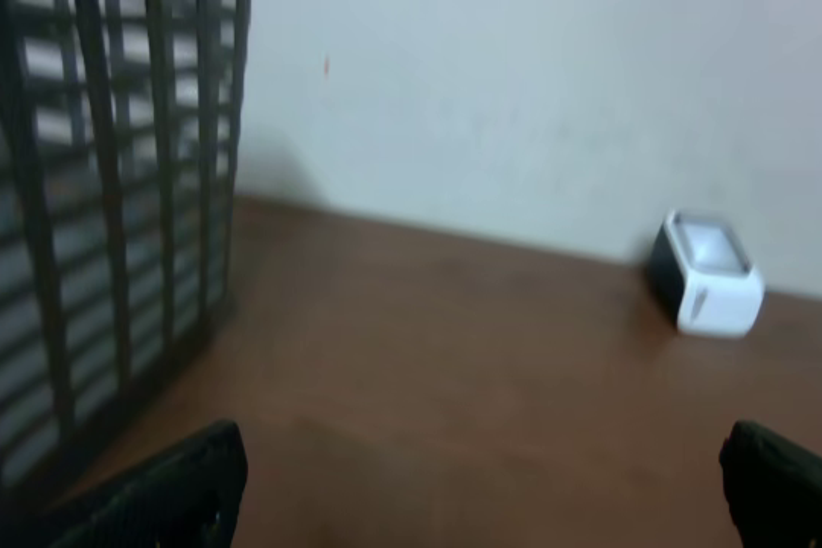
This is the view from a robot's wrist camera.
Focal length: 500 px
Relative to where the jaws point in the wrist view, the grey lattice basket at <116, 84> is 0.054 meters up.
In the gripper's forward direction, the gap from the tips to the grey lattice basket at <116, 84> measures 0.150 meters.
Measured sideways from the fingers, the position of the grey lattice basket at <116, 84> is 0.153 meters to the left.
